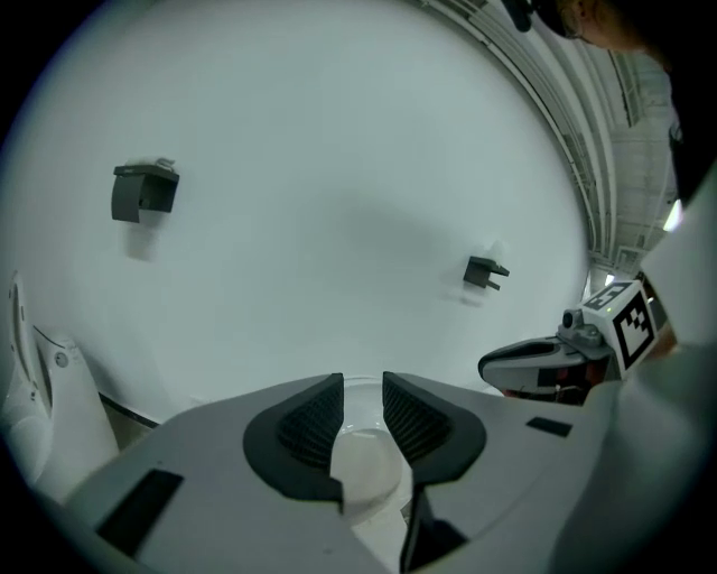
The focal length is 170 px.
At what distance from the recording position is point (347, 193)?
1.307 feet

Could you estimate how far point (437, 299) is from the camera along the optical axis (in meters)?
0.58

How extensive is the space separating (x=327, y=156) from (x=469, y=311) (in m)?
0.76

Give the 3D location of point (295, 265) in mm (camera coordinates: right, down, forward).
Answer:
(-166, -61, 411)

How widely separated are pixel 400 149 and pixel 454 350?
2.618ft

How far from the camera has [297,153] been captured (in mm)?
334

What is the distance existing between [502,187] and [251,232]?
0.95m

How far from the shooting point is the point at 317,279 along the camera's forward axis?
437 mm

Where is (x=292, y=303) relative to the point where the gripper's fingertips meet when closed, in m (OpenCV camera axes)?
(-0.189, -0.016, 0.323)

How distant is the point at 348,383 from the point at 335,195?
0.41 m

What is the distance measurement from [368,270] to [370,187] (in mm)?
226

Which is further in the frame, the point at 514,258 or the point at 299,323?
the point at 514,258

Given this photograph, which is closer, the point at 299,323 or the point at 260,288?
the point at 260,288

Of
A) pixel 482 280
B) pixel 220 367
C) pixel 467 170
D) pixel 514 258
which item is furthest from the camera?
pixel 514 258

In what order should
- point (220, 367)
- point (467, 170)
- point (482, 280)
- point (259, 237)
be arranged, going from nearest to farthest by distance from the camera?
point (259, 237) < point (220, 367) < point (467, 170) < point (482, 280)

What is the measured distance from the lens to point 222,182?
0.30 metres

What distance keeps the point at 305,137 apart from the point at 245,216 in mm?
247

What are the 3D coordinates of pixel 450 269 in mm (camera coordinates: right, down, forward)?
(320, -70, 560)

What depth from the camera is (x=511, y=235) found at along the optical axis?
2.061ft

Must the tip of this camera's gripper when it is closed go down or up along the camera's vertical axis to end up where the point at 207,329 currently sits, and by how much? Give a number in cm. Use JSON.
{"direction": "down", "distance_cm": 5.9}

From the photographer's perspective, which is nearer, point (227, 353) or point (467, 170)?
point (227, 353)

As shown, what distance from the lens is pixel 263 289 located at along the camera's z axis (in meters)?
0.40

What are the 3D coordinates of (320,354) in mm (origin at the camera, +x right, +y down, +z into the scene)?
(-124, 204, 501)

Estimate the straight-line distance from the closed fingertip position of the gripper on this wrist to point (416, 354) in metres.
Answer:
0.58

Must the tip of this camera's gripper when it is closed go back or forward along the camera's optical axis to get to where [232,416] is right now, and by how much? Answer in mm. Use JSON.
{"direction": "back", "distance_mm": 61}

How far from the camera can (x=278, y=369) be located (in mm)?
469

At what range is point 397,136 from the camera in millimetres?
385
